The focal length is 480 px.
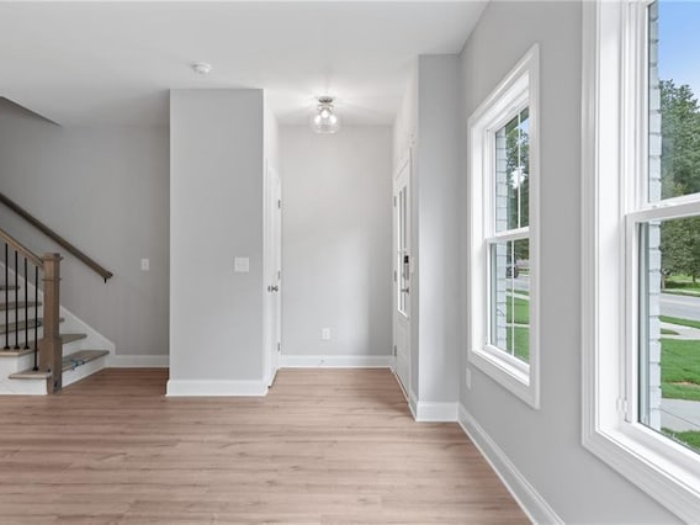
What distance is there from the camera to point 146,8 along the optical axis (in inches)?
109

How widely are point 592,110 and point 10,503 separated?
3027mm

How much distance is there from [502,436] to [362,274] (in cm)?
292

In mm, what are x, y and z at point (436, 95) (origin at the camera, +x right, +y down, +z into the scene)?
(631, -1216, 3485)

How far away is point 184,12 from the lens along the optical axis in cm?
282

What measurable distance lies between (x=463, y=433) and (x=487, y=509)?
98 centimetres

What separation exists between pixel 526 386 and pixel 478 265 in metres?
1.05

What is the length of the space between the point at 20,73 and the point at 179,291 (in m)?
2.12

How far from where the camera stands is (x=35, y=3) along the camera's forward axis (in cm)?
271

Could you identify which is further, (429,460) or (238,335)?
(238,335)

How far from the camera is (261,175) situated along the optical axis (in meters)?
4.13

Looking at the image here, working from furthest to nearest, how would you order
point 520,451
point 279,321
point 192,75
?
point 279,321 → point 192,75 → point 520,451

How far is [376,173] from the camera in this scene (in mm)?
5267

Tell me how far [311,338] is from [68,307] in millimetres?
2733

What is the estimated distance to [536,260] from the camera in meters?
2.09

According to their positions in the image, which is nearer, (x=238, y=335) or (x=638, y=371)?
(x=638, y=371)

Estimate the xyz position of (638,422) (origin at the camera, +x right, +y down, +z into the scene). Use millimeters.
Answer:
(942, 521, 1578)

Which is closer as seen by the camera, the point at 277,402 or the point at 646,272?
the point at 646,272

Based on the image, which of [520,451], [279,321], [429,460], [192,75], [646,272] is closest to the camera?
[646,272]

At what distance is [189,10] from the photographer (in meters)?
2.80

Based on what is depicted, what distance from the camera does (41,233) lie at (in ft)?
17.0

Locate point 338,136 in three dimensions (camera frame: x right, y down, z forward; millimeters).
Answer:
(-132, -1393, 5248)

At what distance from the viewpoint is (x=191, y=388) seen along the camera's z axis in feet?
13.4
